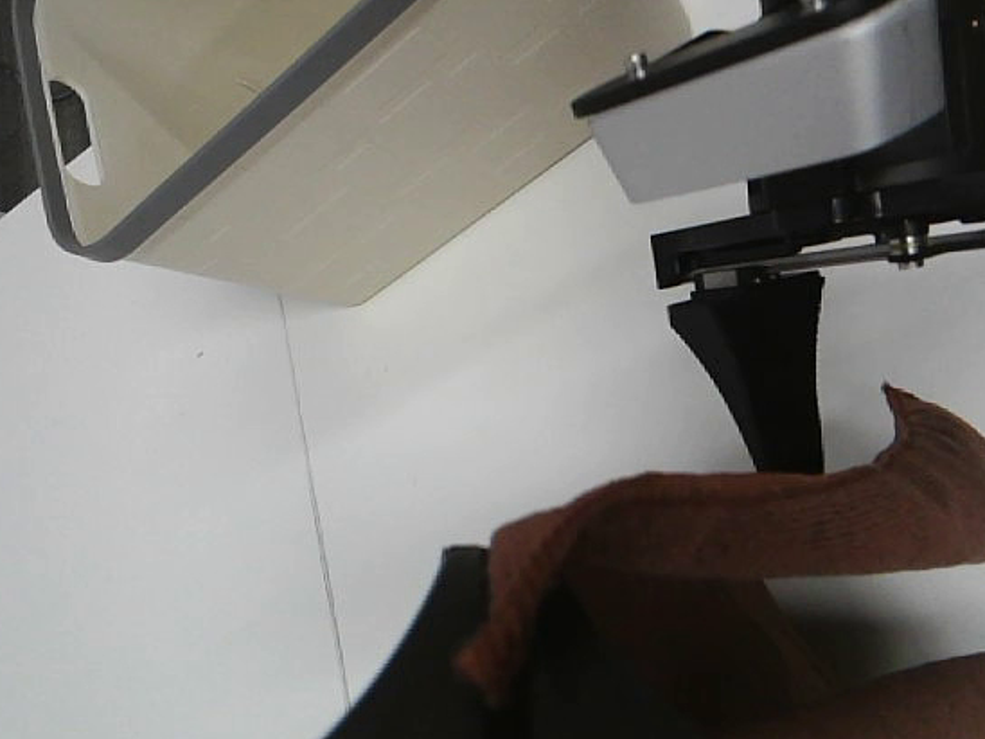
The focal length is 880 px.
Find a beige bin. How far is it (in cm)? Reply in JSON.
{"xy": [297, 137], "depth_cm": 45.5}
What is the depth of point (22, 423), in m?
0.884
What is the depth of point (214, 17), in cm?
70.1
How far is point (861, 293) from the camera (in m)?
0.459
